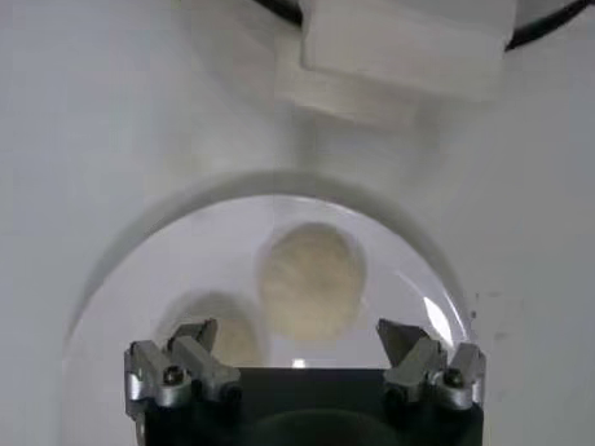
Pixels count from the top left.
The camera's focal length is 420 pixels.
Which of the surface at (x=45, y=411) and the surface at (x=497, y=340) is the camera farther from? Reply in plain English. -> The more distant is the surface at (x=497, y=340).
the depth at the bun at pixel (x=311, y=279)? Reply in plain English. -> Its depth is about 33 cm.
For this image, determine the depth of the surface at (x=241, y=299). Reply in plain English. -> 32 cm.
What's the distance to the surface at (x=462, y=272) from the camera position? Reply in plain English. -> Close to 36 cm.
Camera distance of the surface at (x=581, y=343)? Reply in plain English. -> About 38 cm from the camera.
